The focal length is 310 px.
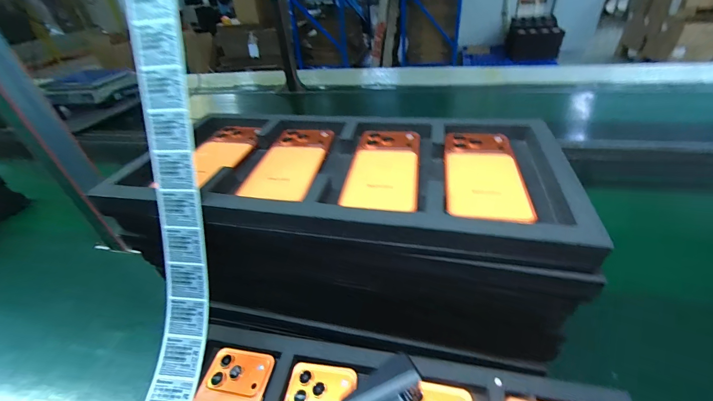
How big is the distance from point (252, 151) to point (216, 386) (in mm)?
285

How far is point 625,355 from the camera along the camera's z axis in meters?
1.289

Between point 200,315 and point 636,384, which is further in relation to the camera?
point 636,384

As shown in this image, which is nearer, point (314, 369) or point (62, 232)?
point (314, 369)

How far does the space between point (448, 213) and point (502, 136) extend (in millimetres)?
162

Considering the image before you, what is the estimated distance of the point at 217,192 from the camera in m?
0.314

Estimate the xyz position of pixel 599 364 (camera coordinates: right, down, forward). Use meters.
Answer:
(1.026, 0.693, 1.304)

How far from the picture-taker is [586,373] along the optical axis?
128.9cm

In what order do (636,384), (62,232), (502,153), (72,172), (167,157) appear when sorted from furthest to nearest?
(636,384), (62,232), (72,172), (502,153), (167,157)

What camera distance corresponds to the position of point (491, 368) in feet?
1.127

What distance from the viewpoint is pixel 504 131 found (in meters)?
0.399

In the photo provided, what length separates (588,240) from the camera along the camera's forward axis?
22.4 cm

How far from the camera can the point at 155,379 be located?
29.6cm

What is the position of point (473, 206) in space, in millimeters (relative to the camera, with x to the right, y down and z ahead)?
(108, 6, 285)

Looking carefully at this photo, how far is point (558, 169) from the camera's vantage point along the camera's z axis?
0.981ft

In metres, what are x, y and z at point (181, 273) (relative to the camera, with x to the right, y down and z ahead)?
(-0.177, 0.074, 0.313)

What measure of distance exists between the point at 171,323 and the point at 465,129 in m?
0.402

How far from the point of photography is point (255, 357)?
37.4cm

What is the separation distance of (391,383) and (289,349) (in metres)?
0.164

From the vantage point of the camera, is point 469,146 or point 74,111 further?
point 74,111

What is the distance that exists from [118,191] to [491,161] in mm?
408

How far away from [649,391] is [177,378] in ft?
5.551

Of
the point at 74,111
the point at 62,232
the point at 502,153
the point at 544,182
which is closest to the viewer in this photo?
the point at 544,182
